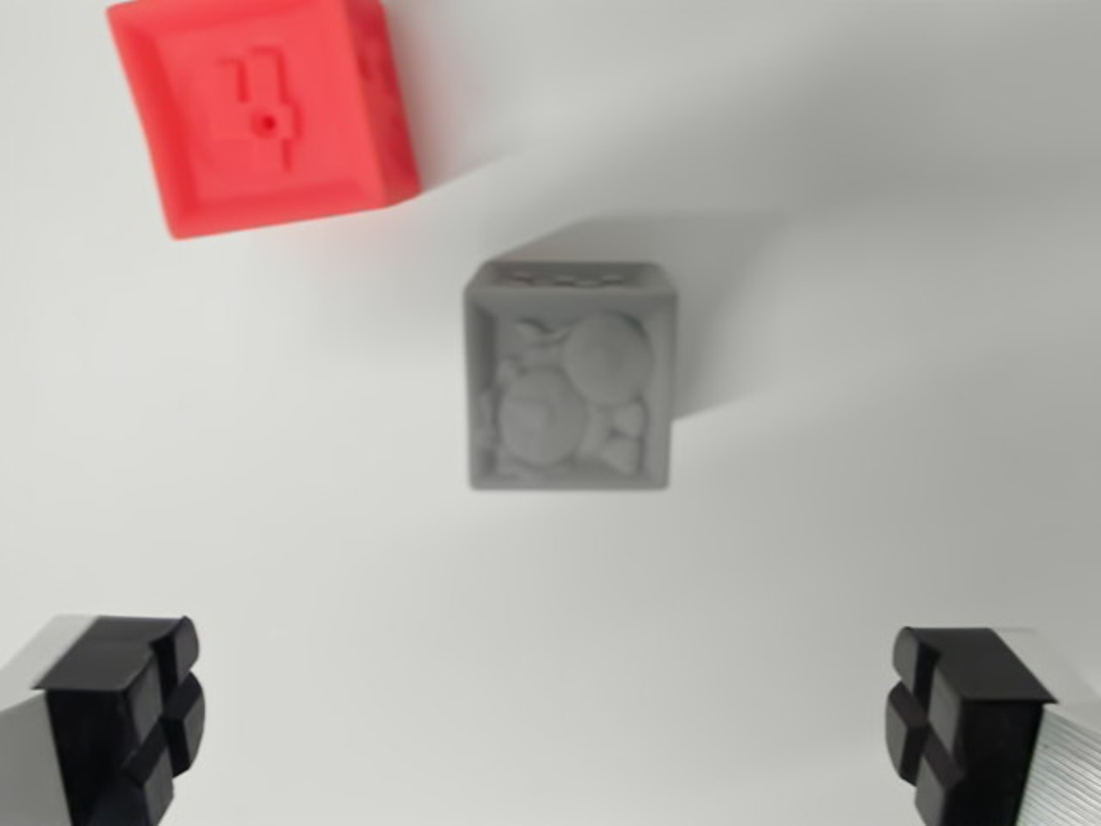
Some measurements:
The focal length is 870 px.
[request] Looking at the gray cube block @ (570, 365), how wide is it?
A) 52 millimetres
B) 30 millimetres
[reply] A) 52 millimetres
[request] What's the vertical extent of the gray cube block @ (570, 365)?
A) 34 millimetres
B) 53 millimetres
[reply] B) 53 millimetres
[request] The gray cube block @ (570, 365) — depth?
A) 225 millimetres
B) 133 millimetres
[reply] A) 225 millimetres
